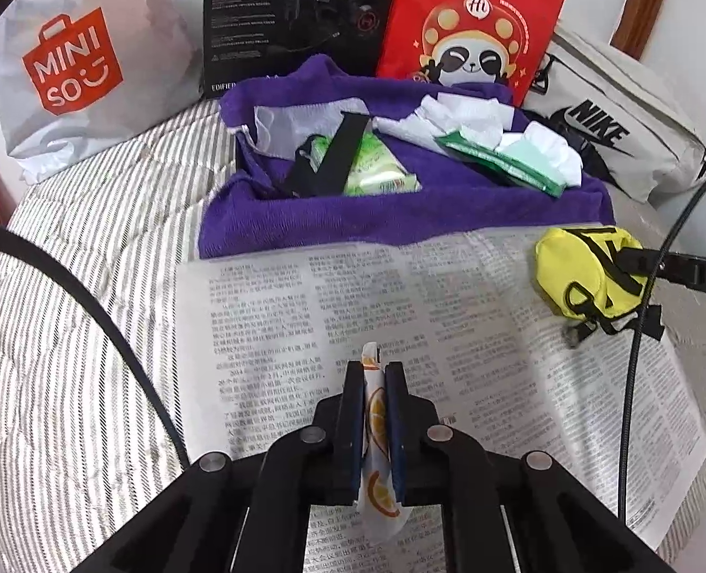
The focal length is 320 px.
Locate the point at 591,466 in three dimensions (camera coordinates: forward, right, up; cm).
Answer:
(12.5, 13.6, -10.5)

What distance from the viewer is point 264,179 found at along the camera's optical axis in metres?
0.196

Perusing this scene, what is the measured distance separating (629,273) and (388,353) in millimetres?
175

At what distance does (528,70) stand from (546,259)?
14.10 inches

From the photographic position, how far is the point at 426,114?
28.6 centimetres

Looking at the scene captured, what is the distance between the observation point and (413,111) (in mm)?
319

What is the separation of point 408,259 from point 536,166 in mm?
181

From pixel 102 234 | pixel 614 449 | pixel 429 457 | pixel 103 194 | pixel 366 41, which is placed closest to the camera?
pixel 429 457

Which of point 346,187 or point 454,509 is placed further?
point 346,187

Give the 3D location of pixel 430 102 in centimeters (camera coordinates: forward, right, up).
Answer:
(27.9, 7.5, 18.5)

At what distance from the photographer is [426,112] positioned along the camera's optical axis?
11.23 inches

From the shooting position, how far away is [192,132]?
266mm

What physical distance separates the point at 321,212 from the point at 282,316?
0.192 feet

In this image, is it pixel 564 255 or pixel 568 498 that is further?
pixel 564 255

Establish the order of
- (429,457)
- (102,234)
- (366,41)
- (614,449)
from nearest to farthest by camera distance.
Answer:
(429,457), (614,449), (102,234), (366,41)

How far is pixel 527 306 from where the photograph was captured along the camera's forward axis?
7.45 inches

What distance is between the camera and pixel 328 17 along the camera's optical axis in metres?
0.261

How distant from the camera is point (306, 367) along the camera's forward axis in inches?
5.88

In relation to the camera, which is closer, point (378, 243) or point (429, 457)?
point (429, 457)

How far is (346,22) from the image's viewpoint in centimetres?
27.0

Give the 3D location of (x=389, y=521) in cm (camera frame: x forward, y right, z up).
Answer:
(8.4, 1.1, -7.6)

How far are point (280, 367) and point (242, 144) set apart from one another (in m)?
0.150

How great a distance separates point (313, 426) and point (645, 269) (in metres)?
0.219
